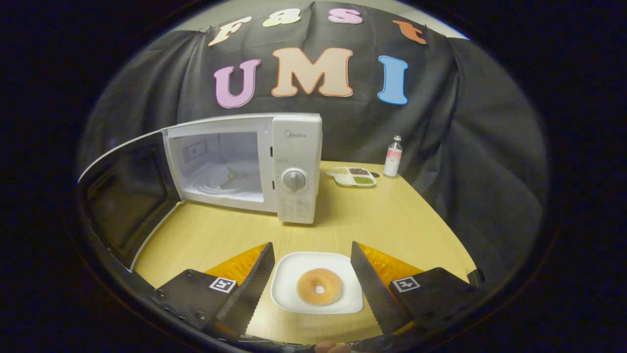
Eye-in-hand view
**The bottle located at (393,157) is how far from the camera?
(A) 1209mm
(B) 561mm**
B

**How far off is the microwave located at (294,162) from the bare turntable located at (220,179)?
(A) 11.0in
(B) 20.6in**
A

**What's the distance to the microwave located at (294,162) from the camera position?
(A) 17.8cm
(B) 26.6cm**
B

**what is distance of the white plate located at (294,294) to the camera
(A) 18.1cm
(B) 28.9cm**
A

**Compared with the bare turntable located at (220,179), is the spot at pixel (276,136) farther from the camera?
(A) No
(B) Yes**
A

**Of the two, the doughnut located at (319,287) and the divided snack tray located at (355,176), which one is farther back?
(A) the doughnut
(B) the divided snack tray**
B

